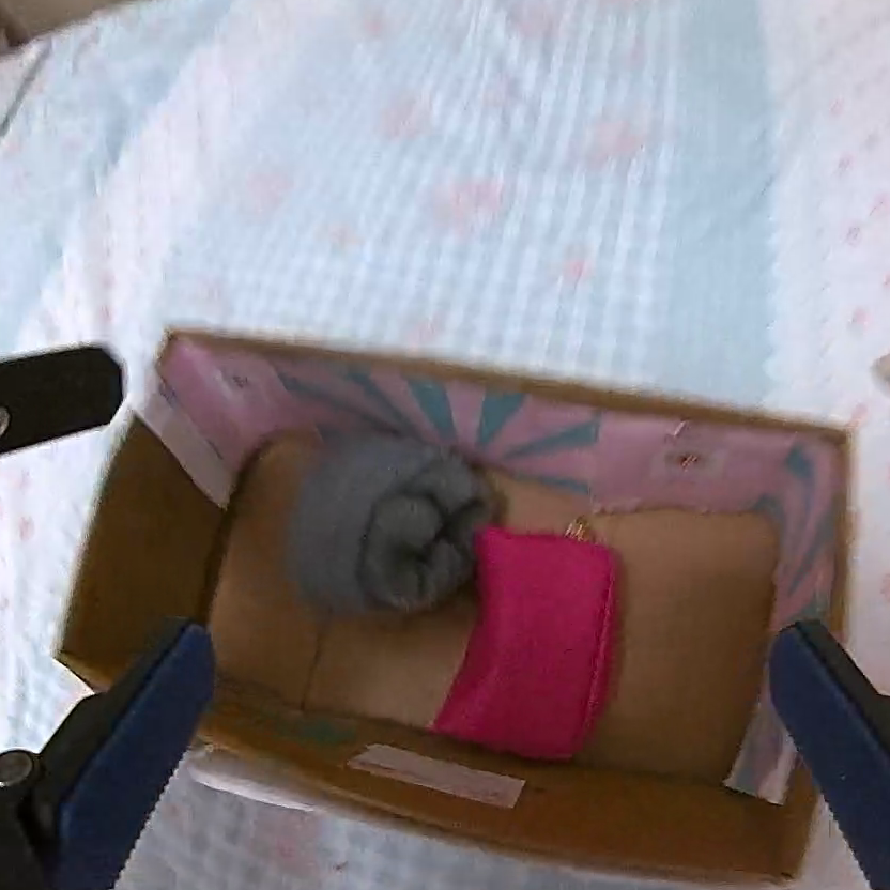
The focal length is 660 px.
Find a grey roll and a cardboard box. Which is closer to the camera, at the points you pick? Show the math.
Grey roll: pixel (385, 527), depth ≈ 27.5 cm
Cardboard box: pixel (796, 832), depth ≈ 17.5 cm
Comparison: 17.5 < 27.5
Closer: cardboard box
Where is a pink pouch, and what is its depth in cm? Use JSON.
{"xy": [534, 645], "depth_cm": 26.6}
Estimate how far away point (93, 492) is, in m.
0.39
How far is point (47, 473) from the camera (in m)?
0.40
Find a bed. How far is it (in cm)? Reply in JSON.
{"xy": [539, 137], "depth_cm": 41.1}
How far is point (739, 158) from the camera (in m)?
0.37
